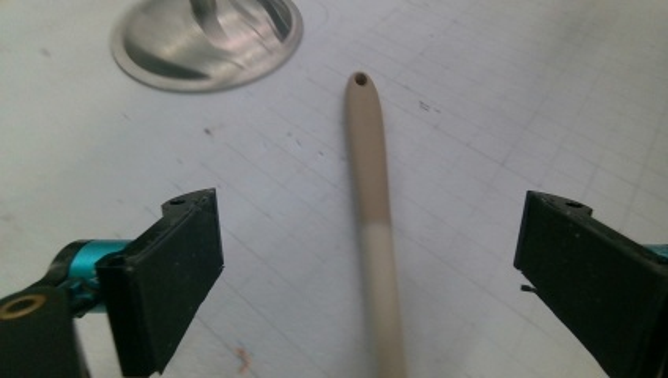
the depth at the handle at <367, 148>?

20.4 centimetres.

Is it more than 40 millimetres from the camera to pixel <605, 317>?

Yes.

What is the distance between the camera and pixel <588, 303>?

7.3 centimetres.

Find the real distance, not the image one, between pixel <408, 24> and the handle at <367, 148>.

15.0 centimetres.

